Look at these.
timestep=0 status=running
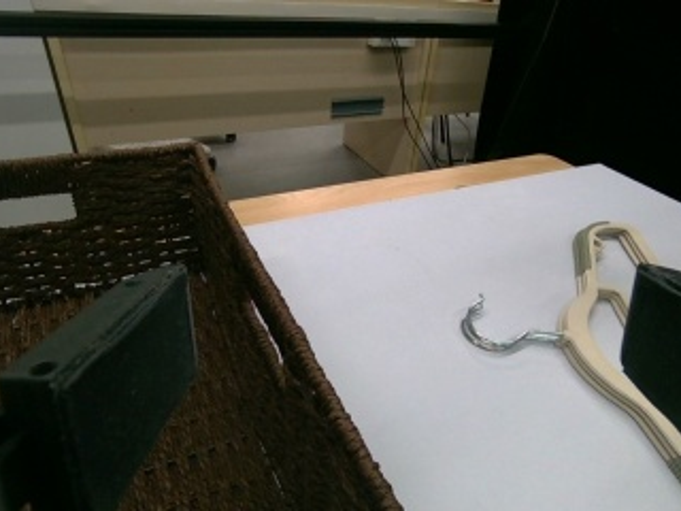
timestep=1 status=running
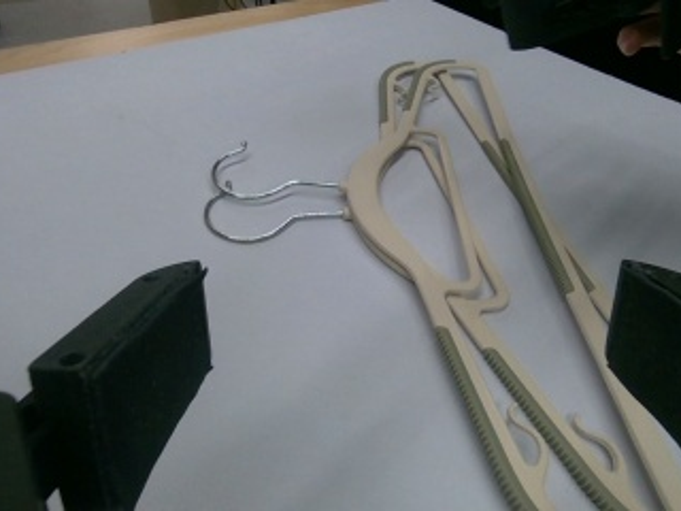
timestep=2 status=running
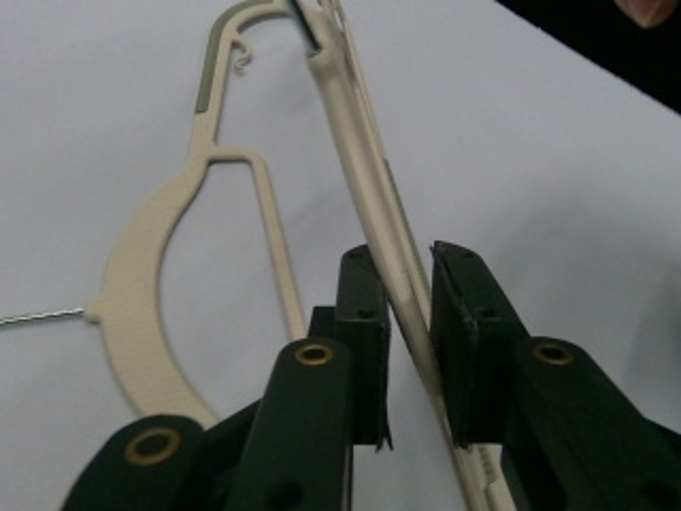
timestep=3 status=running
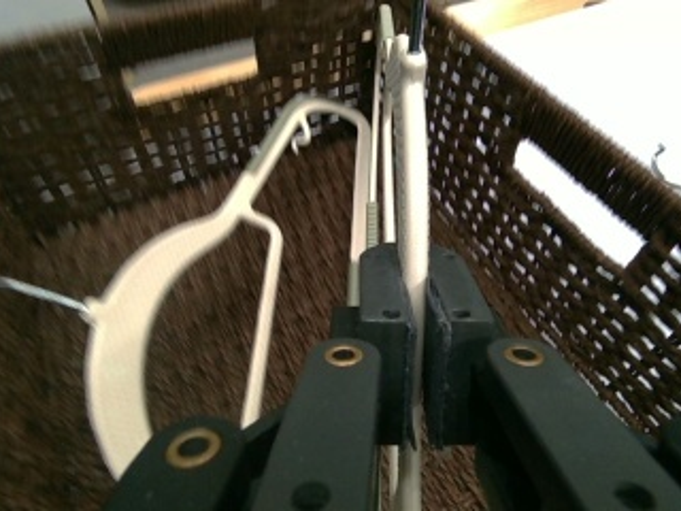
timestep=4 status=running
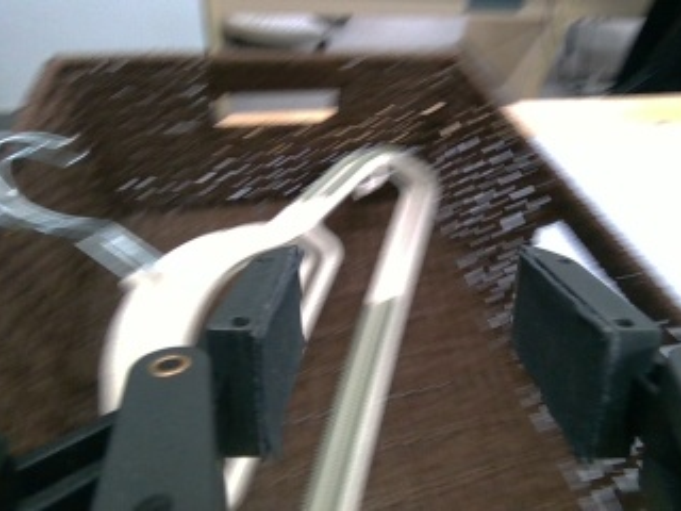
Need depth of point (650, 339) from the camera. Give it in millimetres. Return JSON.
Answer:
{"estimate_mm": 67}
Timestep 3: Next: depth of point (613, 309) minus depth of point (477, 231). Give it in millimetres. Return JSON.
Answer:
{"estimate_mm": -77}
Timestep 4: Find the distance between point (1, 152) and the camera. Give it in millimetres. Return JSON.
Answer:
{"estimate_mm": 209}
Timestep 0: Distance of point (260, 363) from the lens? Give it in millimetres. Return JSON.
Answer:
{"estimate_mm": 264}
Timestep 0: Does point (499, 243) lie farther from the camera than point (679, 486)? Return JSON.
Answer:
{"estimate": true}
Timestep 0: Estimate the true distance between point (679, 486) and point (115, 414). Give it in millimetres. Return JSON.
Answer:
{"estimate_mm": 339}
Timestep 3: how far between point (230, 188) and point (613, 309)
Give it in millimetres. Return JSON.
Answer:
{"estimate_mm": 246}
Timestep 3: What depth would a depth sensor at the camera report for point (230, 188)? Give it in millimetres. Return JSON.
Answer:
{"estimate_mm": 326}
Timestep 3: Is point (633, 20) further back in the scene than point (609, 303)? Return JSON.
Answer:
{"estimate": true}
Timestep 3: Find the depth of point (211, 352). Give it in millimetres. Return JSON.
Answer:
{"estimate_mm": 260}
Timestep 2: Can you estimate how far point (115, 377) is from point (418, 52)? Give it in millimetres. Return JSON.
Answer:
{"estimate_mm": 267}
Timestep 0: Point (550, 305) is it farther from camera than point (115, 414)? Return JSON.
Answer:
{"estimate": true}
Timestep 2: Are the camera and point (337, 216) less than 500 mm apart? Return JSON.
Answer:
{"estimate": true}
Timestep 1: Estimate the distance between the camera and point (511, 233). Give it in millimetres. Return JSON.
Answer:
{"estimate_mm": 273}
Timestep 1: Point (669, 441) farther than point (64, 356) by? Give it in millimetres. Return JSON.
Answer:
{"estimate_mm": 121}
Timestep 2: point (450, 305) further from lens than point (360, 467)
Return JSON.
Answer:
{"estimate": false}
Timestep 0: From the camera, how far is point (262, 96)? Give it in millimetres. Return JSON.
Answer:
{"estimate_mm": 1495}
